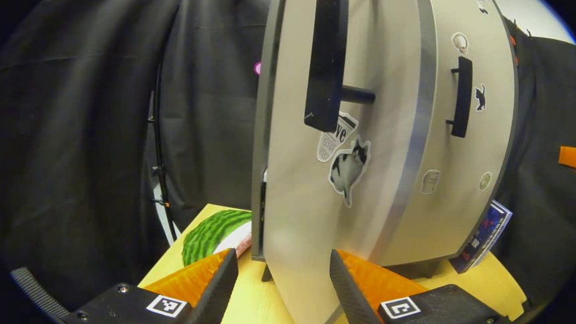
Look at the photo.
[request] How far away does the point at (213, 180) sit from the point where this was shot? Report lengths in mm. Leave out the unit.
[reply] 701
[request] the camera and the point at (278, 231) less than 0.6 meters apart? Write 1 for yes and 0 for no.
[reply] 1
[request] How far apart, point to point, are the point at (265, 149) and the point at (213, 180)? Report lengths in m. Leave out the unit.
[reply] 0.466
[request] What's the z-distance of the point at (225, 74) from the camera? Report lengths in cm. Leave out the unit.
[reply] 57.6
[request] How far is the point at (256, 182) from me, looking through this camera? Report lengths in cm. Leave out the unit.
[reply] 31.6
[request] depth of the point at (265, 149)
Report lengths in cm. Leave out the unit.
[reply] 30.2
